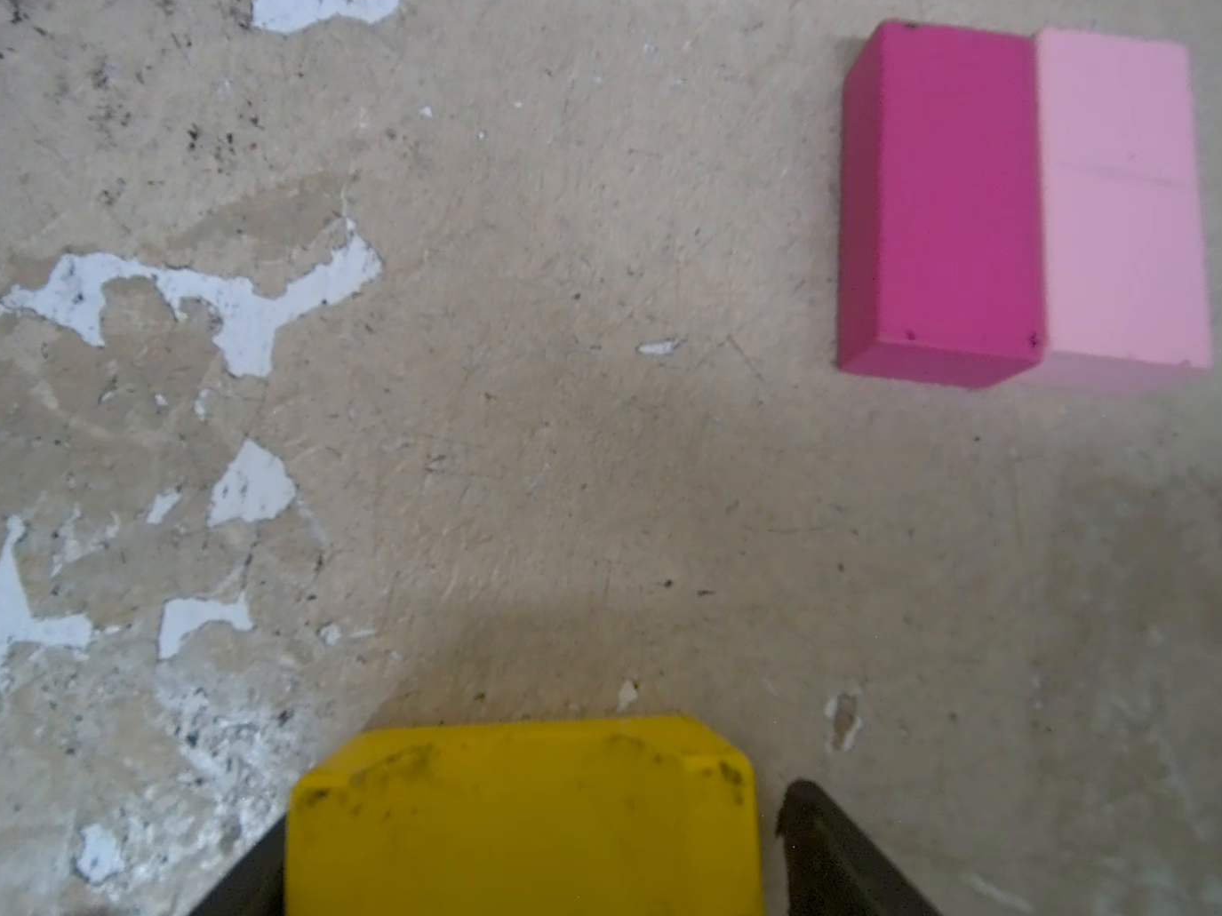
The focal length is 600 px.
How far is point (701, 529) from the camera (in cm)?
10.9
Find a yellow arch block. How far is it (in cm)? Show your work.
Position in the image: (474, 843)
Endpoints: (286, 866), (759, 866)
Span in the image = 759 - 286 = 473 px
Real span: about 6.1 cm
Depth = focal length * real span / span in the image = 600 * 6.1 / 473 = 7.7 cm
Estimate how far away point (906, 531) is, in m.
0.11
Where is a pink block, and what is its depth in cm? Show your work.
Position in the image: (942, 310)
Endpoints: (939, 383), (948, 27)
Span in the image = sqrt((948 - 939)^2 + (383 - 27)^2) = 356 px
Real span: about 6.1 cm
Depth = focal length * real span / span in the image = 600 * 6.1 / 356 = 10.3 cm
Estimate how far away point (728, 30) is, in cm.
12.6
